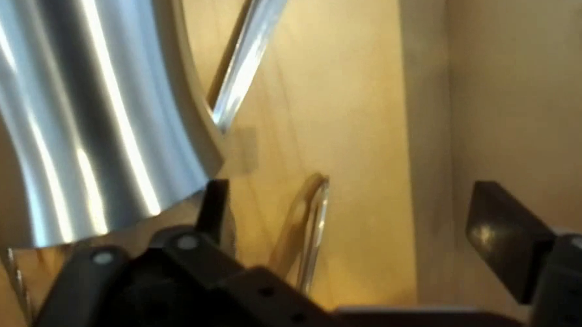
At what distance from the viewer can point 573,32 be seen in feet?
0.680

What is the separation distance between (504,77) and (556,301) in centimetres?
17.4

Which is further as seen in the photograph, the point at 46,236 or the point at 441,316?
the point at 46,236

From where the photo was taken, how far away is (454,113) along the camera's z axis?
11.03 inches

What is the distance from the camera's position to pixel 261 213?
0.790 ft

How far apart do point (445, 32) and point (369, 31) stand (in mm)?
50

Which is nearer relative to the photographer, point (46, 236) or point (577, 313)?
point (577, 313)

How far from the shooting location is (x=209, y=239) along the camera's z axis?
120 millimetres

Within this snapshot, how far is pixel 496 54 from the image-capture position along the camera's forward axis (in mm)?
243

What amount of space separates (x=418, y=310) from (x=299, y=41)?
154 millimetres

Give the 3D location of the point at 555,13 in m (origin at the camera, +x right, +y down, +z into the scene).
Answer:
(0.113, -0.065, 0.211)

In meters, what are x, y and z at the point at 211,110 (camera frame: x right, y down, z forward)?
(-0.035, -0.023, 0.209)

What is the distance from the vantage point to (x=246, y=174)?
0.753 ft

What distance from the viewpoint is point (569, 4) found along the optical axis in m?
0.205

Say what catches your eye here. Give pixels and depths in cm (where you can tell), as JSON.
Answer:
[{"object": "shiny metal cylinder", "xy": [60, 72]}, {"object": "thin metal handle", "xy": [316, 227], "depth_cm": 25.7}]

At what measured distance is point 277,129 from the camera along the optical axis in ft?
0.757

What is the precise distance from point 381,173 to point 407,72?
0.190ft

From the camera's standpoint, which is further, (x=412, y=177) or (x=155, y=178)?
(x=412, y=177)
